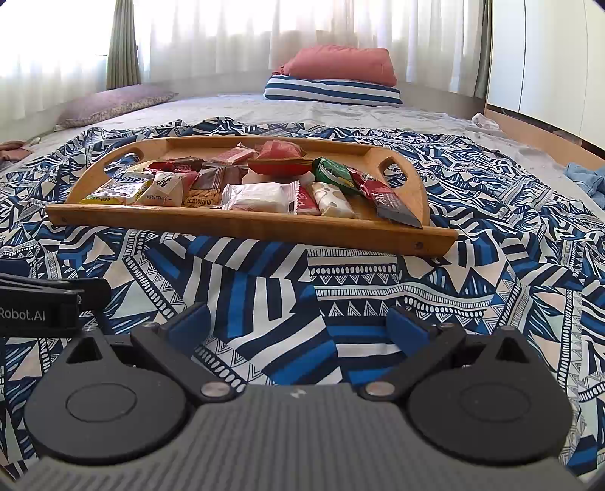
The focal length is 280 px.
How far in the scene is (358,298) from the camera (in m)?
0.16

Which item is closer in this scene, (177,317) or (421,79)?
(177,317)

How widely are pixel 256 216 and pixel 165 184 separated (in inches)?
3.71

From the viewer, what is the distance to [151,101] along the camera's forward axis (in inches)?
49.72

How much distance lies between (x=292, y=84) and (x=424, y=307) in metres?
1.23

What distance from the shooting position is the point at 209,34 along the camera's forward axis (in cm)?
128.6

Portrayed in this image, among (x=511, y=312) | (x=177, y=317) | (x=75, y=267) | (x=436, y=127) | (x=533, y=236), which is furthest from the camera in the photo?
(x=436, y=127)

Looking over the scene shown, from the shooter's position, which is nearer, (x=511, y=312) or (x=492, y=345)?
(x=492, y=345)

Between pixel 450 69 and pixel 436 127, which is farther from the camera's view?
pixel 450 69

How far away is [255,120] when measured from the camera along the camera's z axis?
653 mm

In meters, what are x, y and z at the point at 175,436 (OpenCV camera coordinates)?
(-0.024, 0.037, 0.040)

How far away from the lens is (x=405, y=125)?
75.8cm

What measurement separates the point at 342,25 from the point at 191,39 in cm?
90.2

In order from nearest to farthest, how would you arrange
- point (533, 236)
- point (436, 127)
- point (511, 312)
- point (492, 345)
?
point (492, 345), point (511, 312), point (533, 236), point (436, 127)

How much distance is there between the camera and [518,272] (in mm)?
180

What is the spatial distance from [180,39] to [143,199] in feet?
5.65

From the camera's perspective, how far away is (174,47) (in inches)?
51.82

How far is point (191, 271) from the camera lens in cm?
17.0

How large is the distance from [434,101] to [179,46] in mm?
1582

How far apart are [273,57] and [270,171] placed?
1.47 meters

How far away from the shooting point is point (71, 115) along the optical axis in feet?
3.17

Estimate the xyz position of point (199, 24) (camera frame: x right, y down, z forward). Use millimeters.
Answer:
(-596, -1297, 1242)

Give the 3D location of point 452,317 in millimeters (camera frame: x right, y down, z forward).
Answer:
(92, 46, 147)
